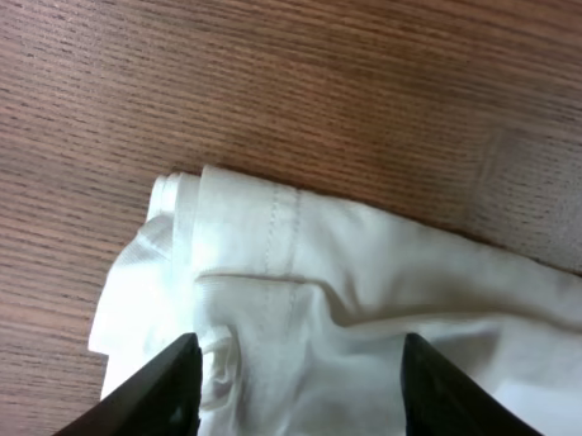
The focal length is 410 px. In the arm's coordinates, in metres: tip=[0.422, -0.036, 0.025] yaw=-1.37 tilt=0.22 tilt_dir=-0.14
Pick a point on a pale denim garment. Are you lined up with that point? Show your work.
Pale denim garment: pixel (271, 266)
Spot straight below the gripper: (295, 306)
Offset right in the picture ≈ -0.007 m
Offset up in the picture ≈ 0.012 m
Picture right, in the arm's axes = (cos(yaw), sin(yaw)) = (cos(-1.37), sin(-1.37)) = (0.199, -0.980)
Picture up, in the arm's axes = (-sin(yaw), cos(yaw)) = (0.980, 0.199)
Move = offset right × picture right + offset up × picture up = -0.007 × (0.199, -0.980) + 0.012 × (0.980, 0.199) = (0.010, 0.009) m
Target = tip + move = (0.422, -0.036) + (0.010, 0.009) = (0.432, -0.027) m
Distance to move = √(0.010² + 0.009²) = 0.013 m
Lined up (within 0.02 m)? 0.013 < 0.02, so yes
